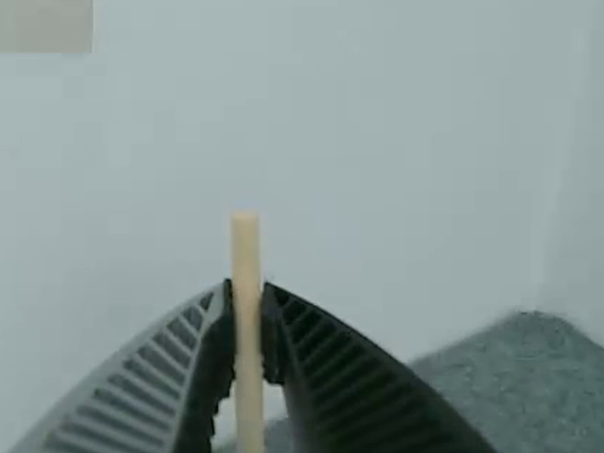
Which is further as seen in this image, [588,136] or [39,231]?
[588,136]

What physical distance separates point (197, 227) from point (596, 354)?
464mm

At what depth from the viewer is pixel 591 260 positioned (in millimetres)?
701

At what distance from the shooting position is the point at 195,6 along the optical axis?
1.234 feet

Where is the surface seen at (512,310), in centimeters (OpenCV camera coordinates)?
(23.5, 9.3, 73.5)

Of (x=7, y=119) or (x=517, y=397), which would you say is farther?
(x=517, y=397)

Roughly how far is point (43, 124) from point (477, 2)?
14.05 inches

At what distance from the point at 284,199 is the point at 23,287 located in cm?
18.7

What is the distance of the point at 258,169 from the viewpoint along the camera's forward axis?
452mm

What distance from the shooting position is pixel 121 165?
0.389 m

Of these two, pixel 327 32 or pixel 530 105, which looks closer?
pixel 327 32

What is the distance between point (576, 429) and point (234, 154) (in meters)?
0.391

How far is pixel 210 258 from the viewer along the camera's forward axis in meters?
0.457

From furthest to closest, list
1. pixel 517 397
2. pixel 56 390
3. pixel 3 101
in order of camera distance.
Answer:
pixel 517 397
pixel 56 390
pixel 3 101

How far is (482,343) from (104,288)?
16.81 inches

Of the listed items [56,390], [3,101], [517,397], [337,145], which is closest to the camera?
[3,101]

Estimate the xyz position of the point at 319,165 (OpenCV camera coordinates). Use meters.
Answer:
(0.013, -0.046, 0.486)

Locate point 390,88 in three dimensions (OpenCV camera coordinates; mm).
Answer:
(69, -108, 501)

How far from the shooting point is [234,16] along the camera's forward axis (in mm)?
394

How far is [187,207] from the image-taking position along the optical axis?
0.429 m

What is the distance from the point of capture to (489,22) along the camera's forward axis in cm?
54.3

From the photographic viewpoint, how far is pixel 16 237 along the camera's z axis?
37.1cm

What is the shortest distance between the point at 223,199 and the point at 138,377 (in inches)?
13.67
